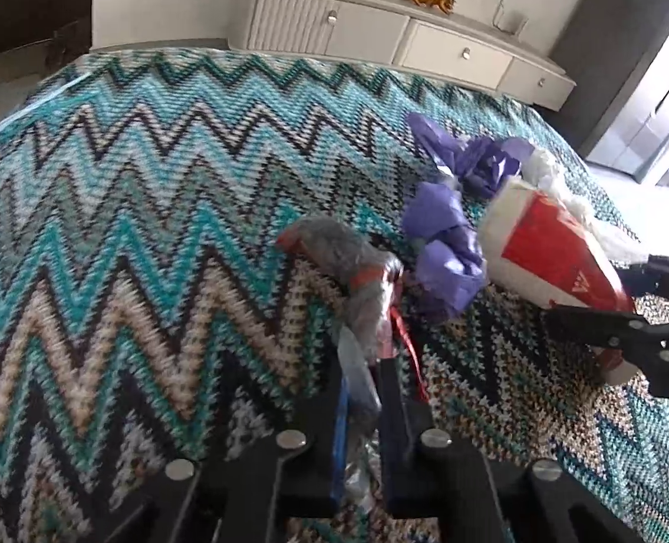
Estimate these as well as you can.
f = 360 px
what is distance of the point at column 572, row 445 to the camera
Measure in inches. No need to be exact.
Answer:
5 inches
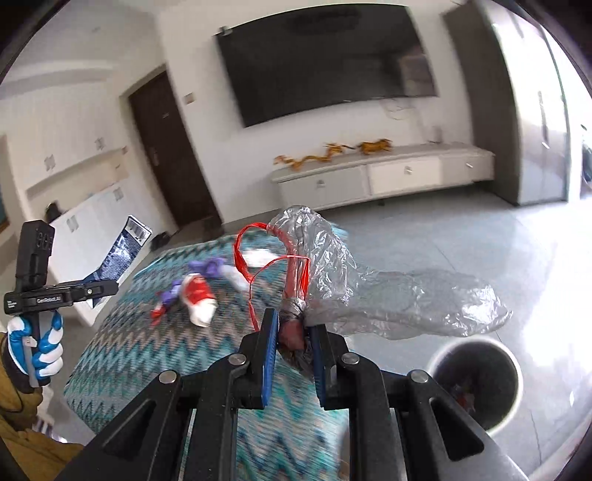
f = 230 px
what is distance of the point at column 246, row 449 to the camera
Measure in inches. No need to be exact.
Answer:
7 inches
